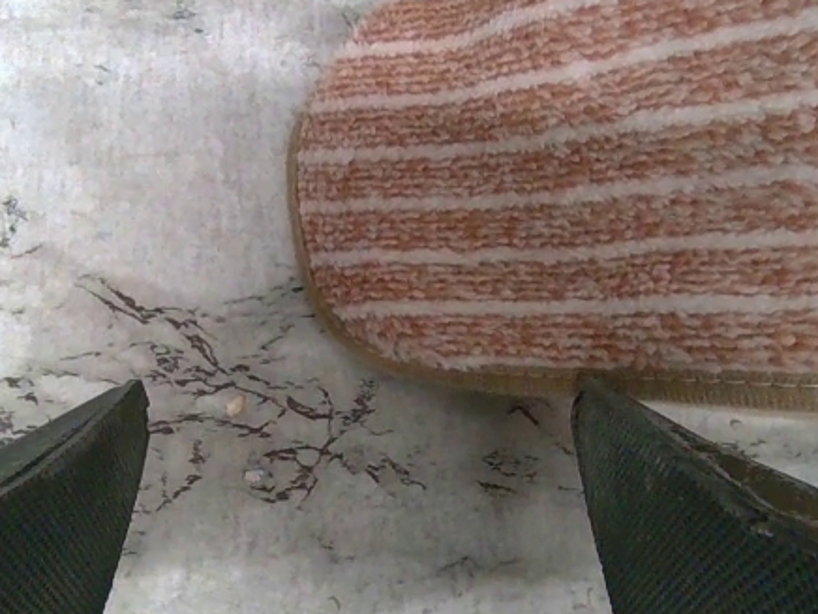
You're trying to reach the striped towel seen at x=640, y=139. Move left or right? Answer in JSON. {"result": "right"}
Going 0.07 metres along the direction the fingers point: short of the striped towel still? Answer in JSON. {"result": false}
